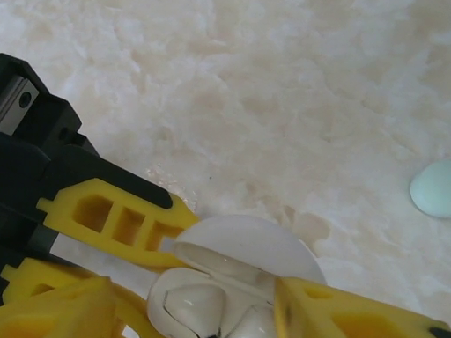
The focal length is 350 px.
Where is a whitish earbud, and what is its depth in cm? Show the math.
Pixel: (195, 304)
Endpoints: (166, 309), (221, 317)
Apparent size = sqrt((221 - 166)^2 + (317 - 309)^2) = 56 px
Physical size: about 1.6 cm
Depth = focal length * physical size / apparent size = 350 * 1.6 / 56 = 10.0 cm
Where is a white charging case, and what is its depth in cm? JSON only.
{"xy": [239, 253], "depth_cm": 9.2}
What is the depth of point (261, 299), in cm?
9.7
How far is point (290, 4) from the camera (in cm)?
33.4
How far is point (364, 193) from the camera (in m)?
0.27
